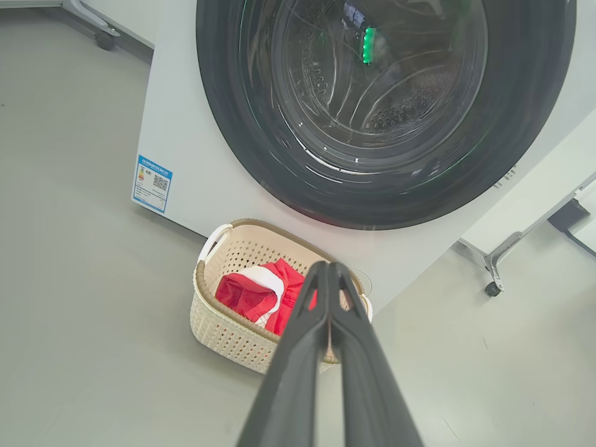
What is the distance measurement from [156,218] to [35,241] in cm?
18.6

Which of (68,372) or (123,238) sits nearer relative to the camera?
(68,372)

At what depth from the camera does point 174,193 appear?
56.1 cm

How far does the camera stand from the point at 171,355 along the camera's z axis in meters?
0.466

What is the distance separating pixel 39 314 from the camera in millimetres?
400

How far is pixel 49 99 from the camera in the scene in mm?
623

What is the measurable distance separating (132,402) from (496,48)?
65.7 centimetres

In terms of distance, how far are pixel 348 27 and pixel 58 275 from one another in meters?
0.535

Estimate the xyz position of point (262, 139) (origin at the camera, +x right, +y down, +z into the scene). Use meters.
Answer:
(-0.051, -0.125, 0.465)

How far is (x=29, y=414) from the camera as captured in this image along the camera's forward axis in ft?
1.102

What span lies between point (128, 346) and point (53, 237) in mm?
198

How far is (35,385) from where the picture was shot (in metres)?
0.355

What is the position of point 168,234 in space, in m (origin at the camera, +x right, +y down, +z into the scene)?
(-0.243, 0.021, 0.594)

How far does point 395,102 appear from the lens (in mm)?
454

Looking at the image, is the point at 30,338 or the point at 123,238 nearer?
the point at 30,338

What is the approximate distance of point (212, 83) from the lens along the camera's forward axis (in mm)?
435
